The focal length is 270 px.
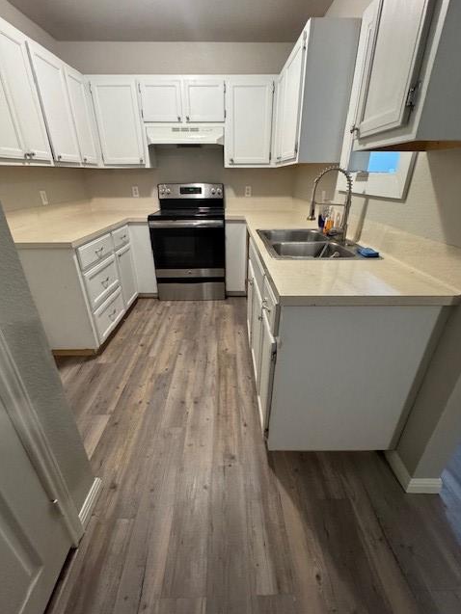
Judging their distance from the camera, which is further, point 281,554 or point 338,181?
point 338,181

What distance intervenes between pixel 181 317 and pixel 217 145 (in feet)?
6.32

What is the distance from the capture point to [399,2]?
84cm

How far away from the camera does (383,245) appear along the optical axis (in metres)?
1.43

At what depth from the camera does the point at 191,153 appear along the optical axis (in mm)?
3056

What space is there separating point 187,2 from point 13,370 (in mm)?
2894

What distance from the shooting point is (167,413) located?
62.8 inches

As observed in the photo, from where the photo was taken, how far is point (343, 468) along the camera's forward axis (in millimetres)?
1301

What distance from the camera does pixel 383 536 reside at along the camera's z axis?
3.45 ft

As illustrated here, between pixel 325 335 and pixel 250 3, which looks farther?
pixel 250 3

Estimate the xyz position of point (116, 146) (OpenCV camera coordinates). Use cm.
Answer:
(-117, -165, 272)

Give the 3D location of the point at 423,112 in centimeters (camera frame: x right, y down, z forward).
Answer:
(56, -56, 77)

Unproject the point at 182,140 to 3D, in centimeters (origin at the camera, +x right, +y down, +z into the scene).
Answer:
(-47, -166, 265)

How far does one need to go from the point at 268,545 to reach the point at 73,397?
4.56ft

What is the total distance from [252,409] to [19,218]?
232cm

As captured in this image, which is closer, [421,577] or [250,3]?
[421,577]

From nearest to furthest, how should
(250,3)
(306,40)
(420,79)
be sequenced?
(420,79), (306,40), (250,3)

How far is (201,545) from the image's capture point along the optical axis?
3.37 feet

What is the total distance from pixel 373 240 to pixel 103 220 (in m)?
2.33

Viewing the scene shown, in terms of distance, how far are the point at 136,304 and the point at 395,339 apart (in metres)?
2.61

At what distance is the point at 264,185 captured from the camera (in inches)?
127

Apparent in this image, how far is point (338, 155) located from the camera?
73.2 inches

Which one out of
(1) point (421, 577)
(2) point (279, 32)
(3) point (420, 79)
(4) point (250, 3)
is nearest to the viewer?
(3) point (420, 79)
